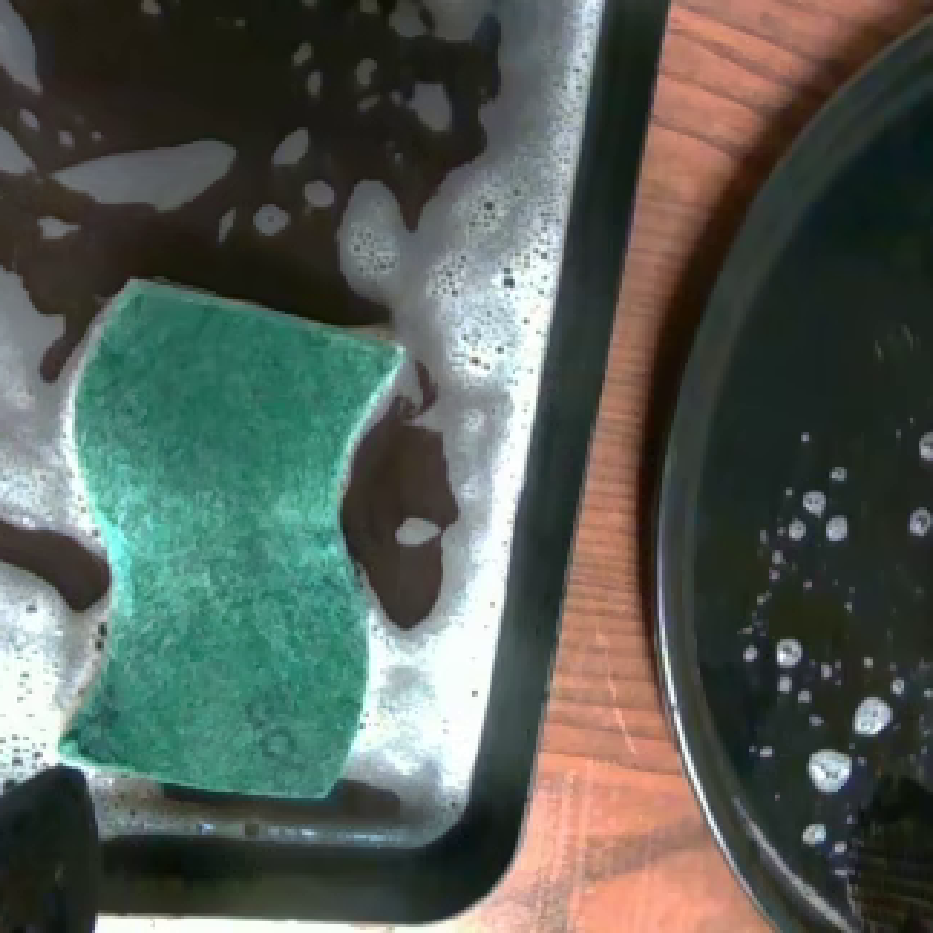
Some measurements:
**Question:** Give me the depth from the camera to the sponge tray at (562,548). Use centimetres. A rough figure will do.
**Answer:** 26 cm, roughly.

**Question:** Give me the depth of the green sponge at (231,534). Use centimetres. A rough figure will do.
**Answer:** 22 cm, roughly.

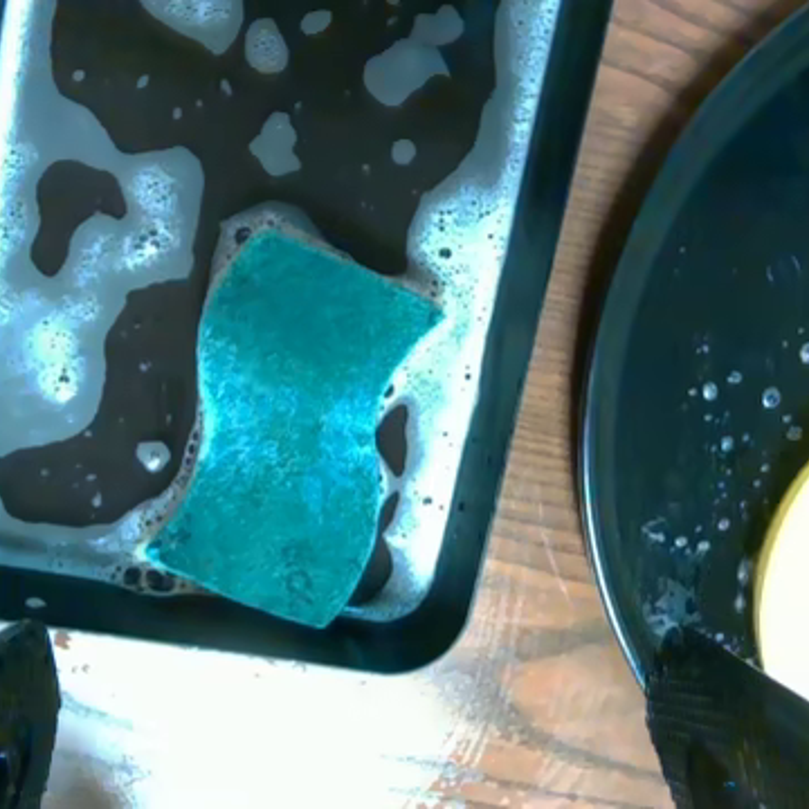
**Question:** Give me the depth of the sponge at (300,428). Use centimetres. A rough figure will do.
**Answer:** 23 cm, roughly.

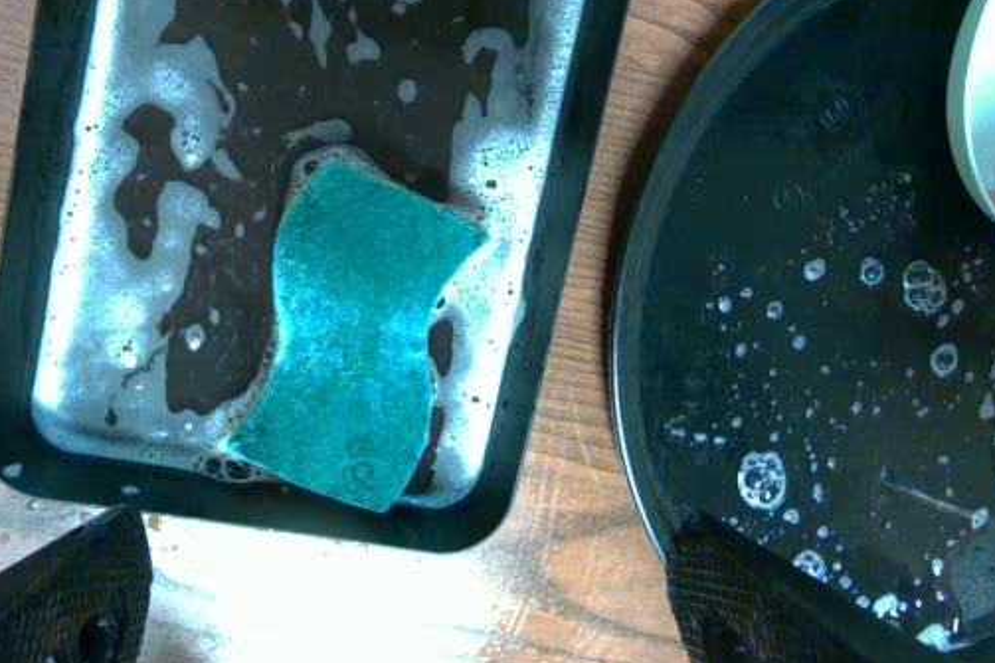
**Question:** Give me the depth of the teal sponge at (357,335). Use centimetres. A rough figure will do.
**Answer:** 23 cm, roughly.

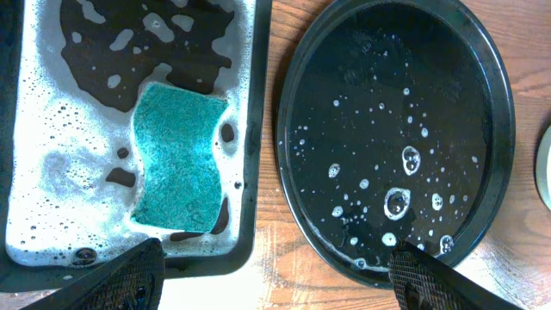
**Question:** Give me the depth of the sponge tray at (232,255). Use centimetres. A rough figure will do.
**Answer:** 26 cm, roughly.

